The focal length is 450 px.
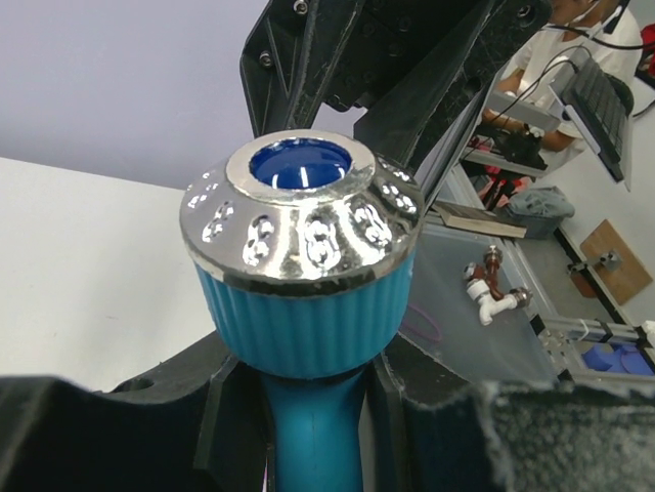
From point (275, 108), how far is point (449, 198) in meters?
1.041

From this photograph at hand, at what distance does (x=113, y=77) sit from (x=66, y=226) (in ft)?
0.827

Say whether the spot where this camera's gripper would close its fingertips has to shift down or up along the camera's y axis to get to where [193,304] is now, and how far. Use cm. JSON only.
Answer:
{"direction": "down", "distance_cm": 6.7}

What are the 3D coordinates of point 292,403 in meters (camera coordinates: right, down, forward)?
(-0.007, 0.032, 0.090)

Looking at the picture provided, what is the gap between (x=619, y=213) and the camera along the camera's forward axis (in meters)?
2.449

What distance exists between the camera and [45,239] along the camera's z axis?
65.3 cm

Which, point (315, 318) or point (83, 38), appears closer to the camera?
point (315, 318)

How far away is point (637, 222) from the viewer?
2.347 metres

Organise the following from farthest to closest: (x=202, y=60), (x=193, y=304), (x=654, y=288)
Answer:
(x=654, y=288) → (x=202, y=60) → (x=193, y=304)

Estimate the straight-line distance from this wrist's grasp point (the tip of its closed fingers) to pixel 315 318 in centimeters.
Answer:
8.0

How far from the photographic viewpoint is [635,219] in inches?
93.07

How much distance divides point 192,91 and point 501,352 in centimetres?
69.2

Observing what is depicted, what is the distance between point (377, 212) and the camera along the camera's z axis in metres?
0.071

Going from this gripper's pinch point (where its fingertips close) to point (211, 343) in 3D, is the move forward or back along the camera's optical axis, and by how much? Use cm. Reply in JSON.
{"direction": "back", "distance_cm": 5.2}

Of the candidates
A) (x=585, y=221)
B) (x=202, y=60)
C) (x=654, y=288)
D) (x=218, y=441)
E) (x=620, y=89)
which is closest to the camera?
(x=218, y=441)

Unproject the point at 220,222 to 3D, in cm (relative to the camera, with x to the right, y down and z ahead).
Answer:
(-1.6, -0.3, 6.8)

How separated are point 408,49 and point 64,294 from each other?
574 mm

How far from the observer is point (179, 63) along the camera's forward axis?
716 mm

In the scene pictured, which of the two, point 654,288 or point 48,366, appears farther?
point 654,288

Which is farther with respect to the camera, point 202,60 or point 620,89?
point 620,89

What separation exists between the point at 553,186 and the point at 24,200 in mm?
2972

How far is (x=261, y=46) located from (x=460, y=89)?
89 mm

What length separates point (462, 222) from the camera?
1.009 m

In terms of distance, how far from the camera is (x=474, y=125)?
0.760 m

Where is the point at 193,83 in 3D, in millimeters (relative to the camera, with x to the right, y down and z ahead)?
(-222, -270, 742)

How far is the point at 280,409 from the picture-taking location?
92 millimetres

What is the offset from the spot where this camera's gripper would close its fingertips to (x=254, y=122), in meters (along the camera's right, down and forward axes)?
(-0.029, -0.072, 0.045)
